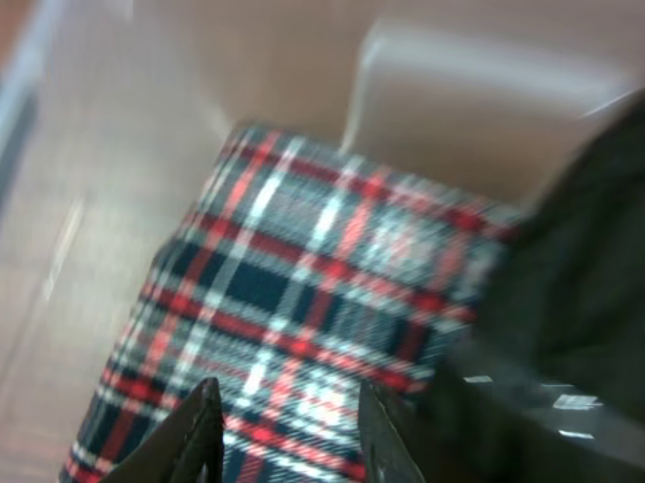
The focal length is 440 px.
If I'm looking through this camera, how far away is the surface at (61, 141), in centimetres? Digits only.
27.4

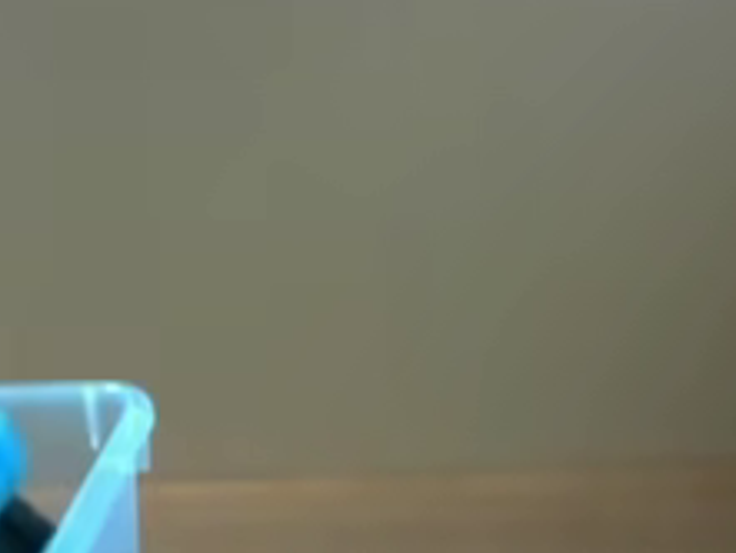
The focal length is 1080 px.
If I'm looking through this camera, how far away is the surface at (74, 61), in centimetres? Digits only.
58.4

